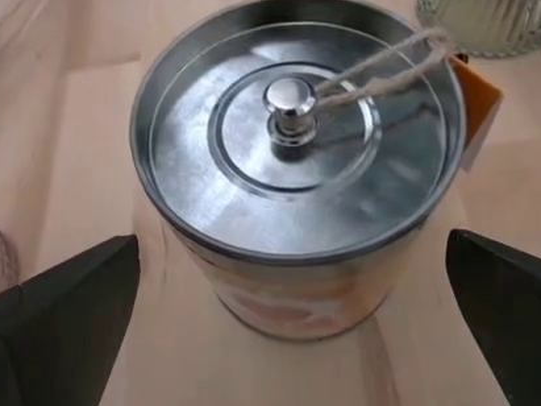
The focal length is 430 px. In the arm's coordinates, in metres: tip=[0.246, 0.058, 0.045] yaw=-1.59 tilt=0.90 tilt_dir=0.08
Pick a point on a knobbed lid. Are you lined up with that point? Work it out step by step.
Knobbed lid: at (291, 103)
Spot straight below the gripper: (298, 248)
Offset right in the picture: about 0.001 m
Offset up in the picture: about 0.022 m
Picture right, in the arm's axes = (cos(yaw), sin(yaw)) = (cos(-1.59), sin(-1.59)) = (-0.019, -1.000)
Picture up, in the arm's axes = (-sin(yaw), cos(yaw)) = (1.000, -0.019)
Move = offset right * picture right + offset up * picture up = 0.001 * (-0.019, -1.000) + 0.022 * (1.000, -0.019) = (0.022, -0.001) m
Goal = tip + move = (0.246, 0.058) + (0.022, -0.001) = (0.268, 0.057) m
Length of the move = sqrt(0.022^2 + (-0.001)^2) = 0.022 m
Lined up (within 0.02 m)? 0.022 >= 0.02, so no
